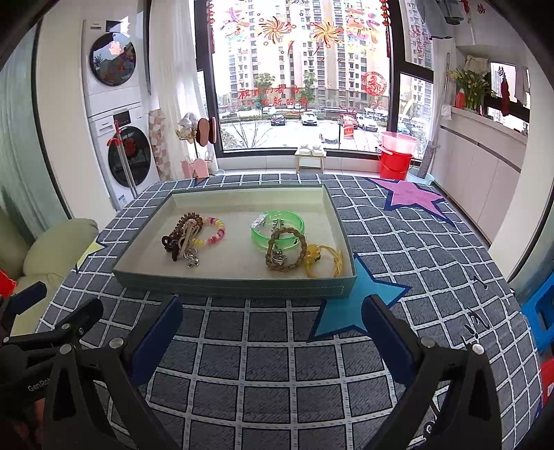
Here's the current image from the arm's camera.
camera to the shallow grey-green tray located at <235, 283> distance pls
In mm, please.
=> That's 201 mm.
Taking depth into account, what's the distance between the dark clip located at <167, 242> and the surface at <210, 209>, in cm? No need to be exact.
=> Roughly 11 cm.
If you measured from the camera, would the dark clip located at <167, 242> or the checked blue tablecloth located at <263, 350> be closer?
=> The closer one is the checked blue tablecloth.
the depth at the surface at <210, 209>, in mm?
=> Its depth is about 369 mm.
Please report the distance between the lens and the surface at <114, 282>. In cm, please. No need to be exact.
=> Roughly 24 cm.
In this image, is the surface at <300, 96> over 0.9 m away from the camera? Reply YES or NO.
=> YES
